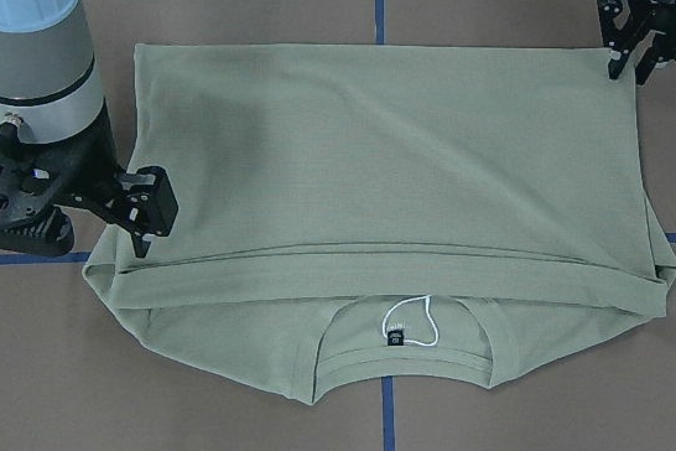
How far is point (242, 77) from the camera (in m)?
0.894
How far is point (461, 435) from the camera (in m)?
0.764
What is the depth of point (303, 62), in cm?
90.3
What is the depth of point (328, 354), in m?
0.782
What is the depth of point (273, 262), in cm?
80.9
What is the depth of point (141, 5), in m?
0.934
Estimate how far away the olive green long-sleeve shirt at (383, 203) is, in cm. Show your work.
Opposite edges: (383, 45), (383, 361)
True span: about 32.8 cm
Span in pixels = 361 - 45 = 316 px
Focal length: about 850 px
Depth = focal length * true span / span in pixels = 850 * 32.8 / 316 = 88.2 cm
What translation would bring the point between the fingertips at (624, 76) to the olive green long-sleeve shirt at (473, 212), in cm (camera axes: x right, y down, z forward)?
-16.3, 13.9, -6.3
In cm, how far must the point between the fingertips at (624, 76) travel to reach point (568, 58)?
6.2
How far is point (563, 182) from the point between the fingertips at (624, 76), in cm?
14.0
